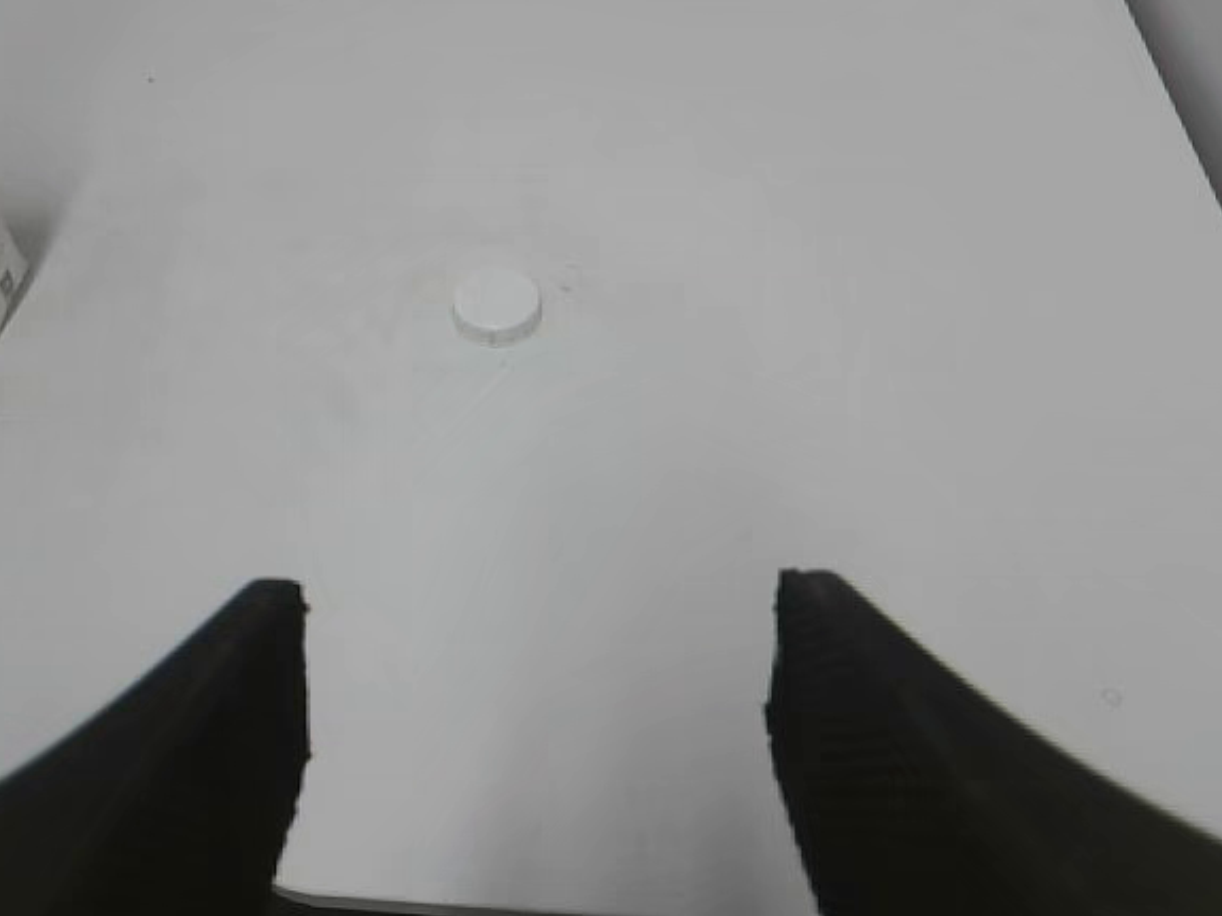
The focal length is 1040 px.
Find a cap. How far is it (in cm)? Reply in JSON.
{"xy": [496, 307], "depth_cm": 46.5}
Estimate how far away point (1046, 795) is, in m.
0.076
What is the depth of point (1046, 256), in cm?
49.1
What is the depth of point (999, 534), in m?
0.398
